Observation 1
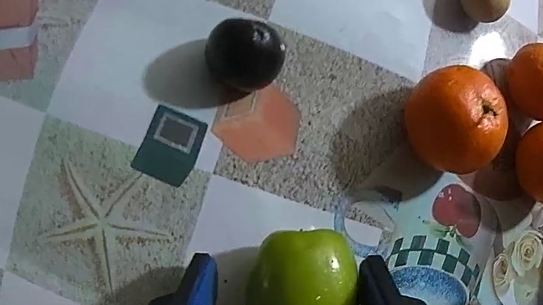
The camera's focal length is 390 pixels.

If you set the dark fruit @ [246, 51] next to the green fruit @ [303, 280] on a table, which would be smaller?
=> the dark fruit
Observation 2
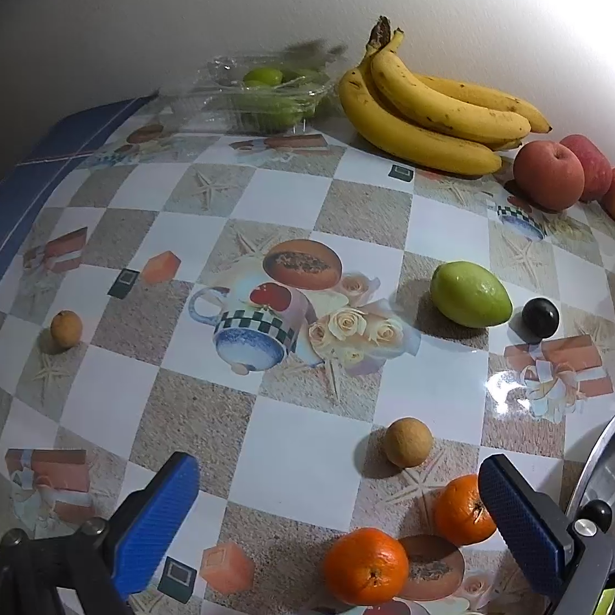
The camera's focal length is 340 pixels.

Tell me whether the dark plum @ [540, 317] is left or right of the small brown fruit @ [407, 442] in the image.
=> right
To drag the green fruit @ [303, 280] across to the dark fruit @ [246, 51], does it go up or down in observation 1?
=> up
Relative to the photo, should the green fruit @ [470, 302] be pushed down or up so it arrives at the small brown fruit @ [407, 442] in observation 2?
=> down
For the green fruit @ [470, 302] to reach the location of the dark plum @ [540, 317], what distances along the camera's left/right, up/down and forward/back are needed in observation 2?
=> right by 5.9 centimetres; down by 0.5 centimetres; forward by 1.2 centimetres
